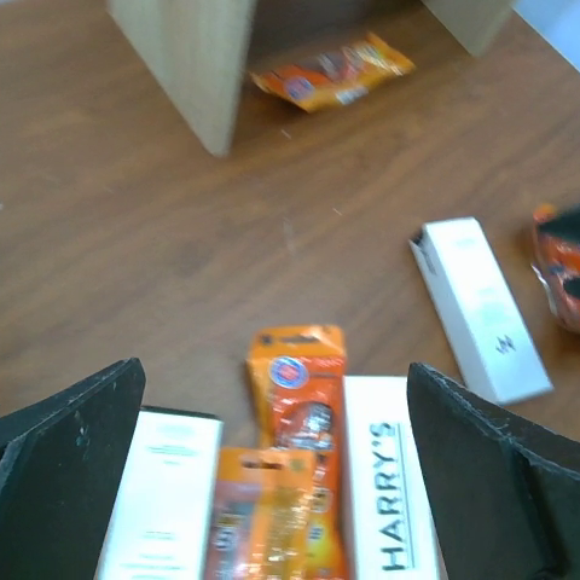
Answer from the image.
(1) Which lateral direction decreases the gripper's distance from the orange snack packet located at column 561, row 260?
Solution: right
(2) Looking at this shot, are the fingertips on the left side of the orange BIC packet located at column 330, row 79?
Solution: yep
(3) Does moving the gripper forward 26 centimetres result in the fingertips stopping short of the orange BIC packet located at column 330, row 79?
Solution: yep
